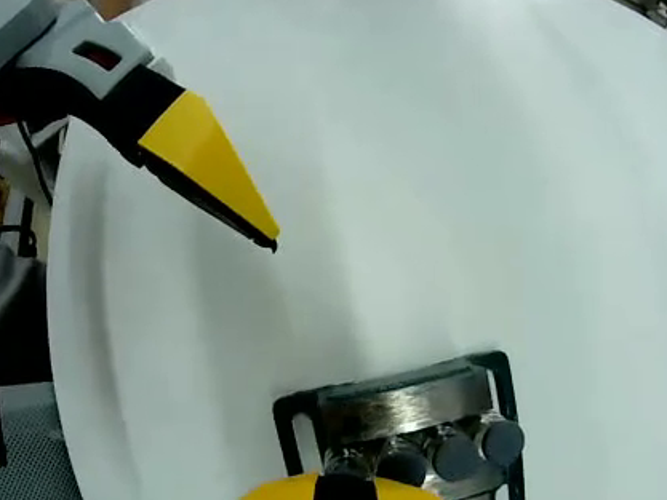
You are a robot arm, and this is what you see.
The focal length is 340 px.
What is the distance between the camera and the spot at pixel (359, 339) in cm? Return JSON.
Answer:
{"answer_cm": 18.4}
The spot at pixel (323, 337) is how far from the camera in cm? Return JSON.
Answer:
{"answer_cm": 18.5}
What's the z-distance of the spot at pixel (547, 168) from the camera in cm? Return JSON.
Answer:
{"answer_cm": 21.3}
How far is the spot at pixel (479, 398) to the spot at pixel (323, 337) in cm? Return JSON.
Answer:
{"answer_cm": 9.1}
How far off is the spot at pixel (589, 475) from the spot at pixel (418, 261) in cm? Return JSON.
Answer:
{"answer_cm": 19.9}
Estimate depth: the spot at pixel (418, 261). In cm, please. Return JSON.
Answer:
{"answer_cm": 19.6}
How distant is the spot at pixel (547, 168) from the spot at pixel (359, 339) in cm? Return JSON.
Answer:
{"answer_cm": 18.8}
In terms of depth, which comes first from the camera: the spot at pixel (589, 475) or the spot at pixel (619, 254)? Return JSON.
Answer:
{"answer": "spot at pixel (589, 475)"}
